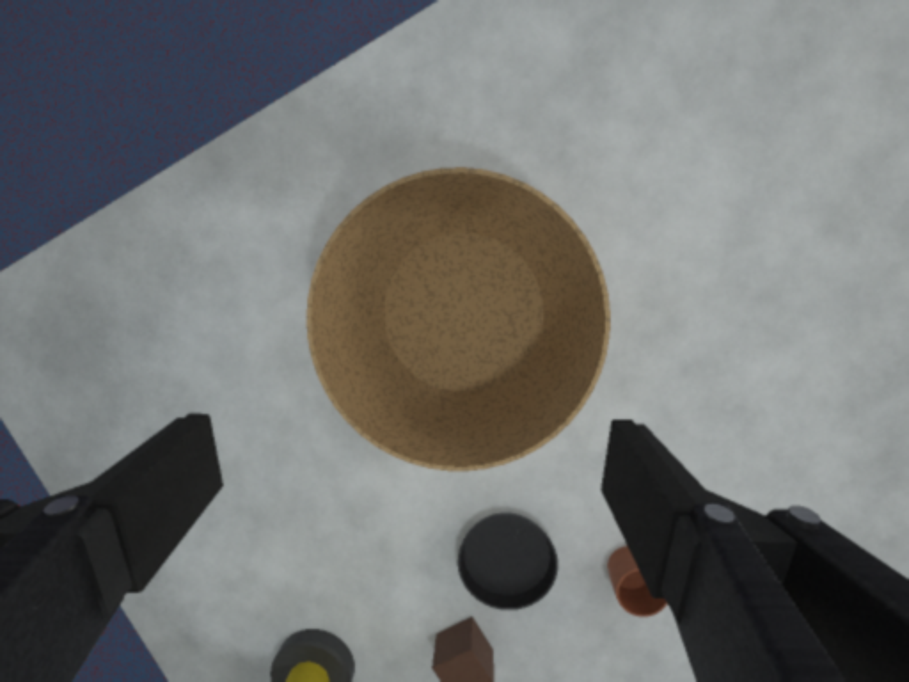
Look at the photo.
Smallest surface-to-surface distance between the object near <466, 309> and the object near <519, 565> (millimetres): 110
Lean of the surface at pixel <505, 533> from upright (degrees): 90
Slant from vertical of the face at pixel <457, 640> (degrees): 0
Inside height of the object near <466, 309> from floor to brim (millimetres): 126
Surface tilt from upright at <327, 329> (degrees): 3
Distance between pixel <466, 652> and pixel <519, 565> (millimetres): 95
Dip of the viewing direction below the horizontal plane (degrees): 82
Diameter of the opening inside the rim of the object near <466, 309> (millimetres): 207
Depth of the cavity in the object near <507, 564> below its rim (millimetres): 14
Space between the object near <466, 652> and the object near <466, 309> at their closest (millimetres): 224
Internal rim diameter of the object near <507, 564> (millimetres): 96
